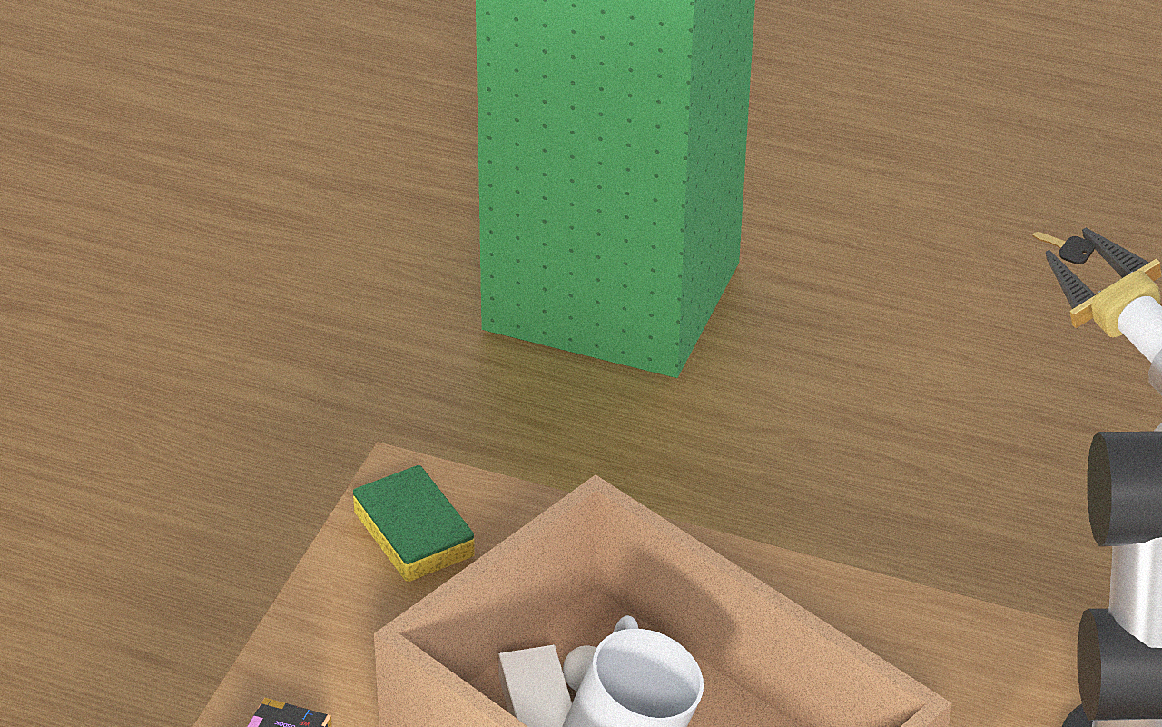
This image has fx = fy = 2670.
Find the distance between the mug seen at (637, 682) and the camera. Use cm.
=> 218 cm
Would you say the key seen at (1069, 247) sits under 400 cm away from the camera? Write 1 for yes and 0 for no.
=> 1
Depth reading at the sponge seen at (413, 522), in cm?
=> 236 cm
